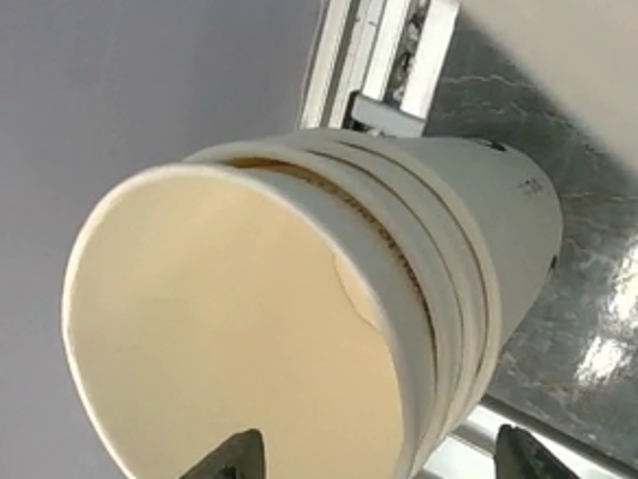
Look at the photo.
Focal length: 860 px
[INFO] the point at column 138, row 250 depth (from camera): 8.0 in
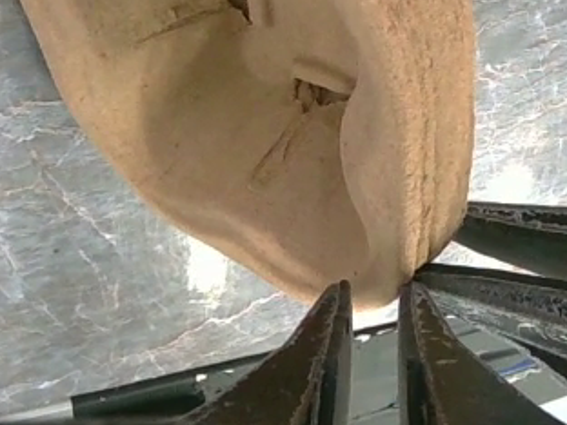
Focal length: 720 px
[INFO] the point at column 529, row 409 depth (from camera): 3.2 in
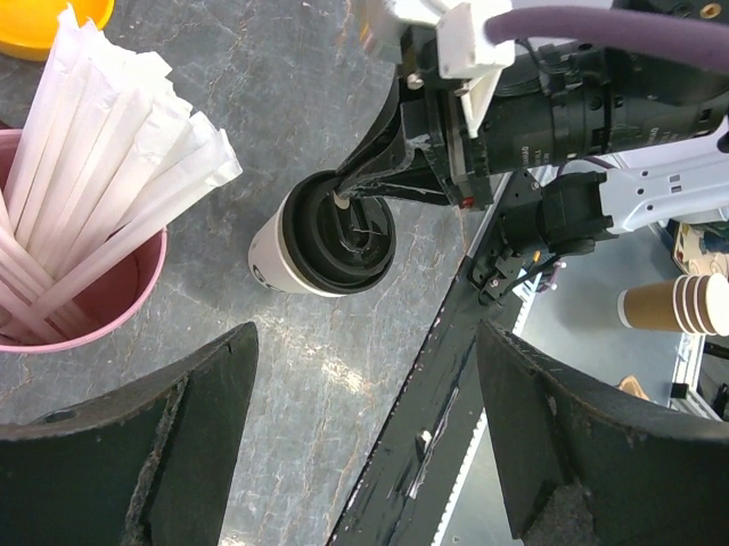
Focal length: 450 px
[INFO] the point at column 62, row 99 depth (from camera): 7.2 in
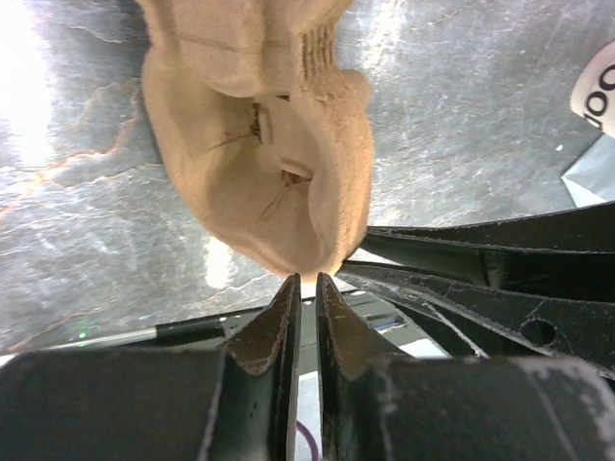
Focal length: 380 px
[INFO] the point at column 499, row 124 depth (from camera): 11.6 in
